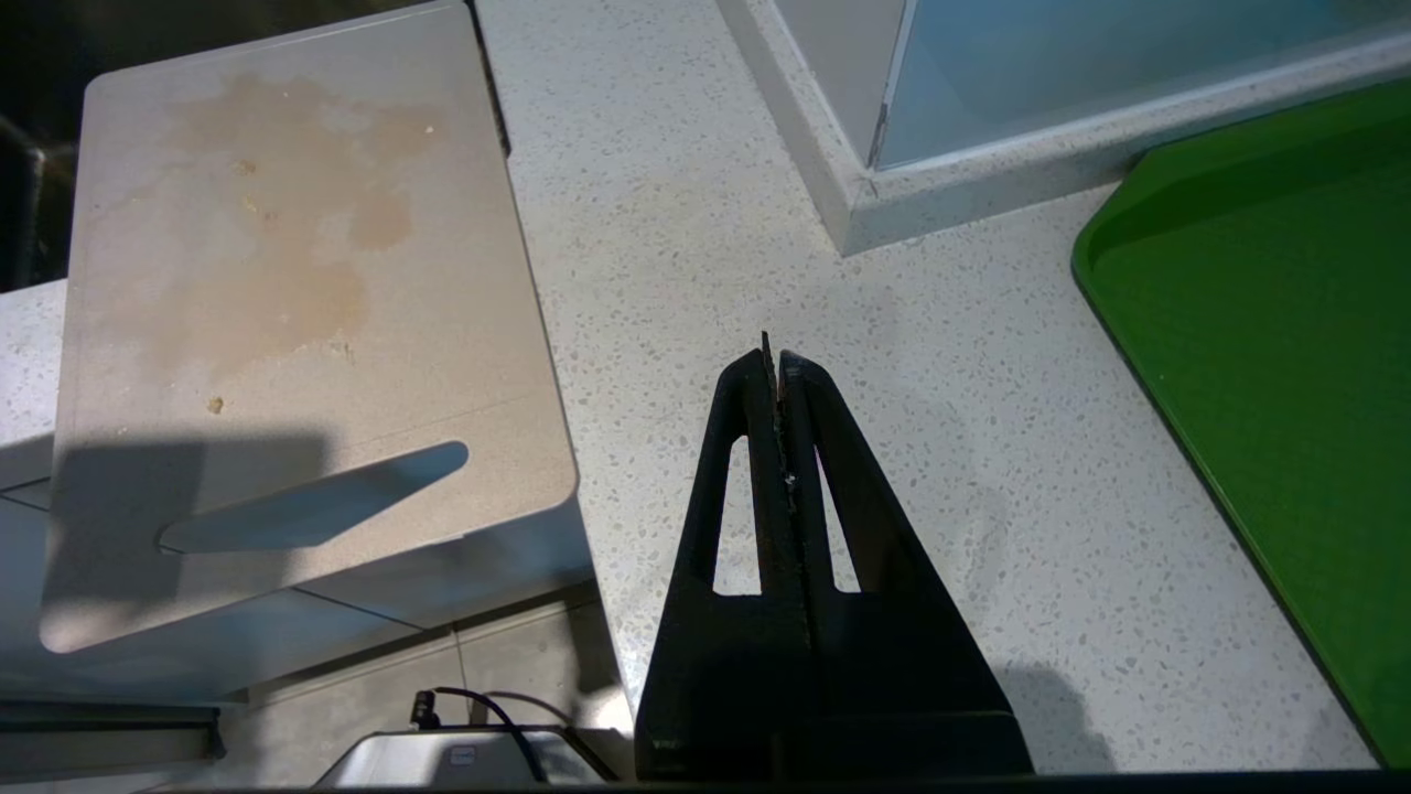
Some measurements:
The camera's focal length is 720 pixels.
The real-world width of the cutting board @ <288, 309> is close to 250mm.
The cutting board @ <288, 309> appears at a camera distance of 384mm.
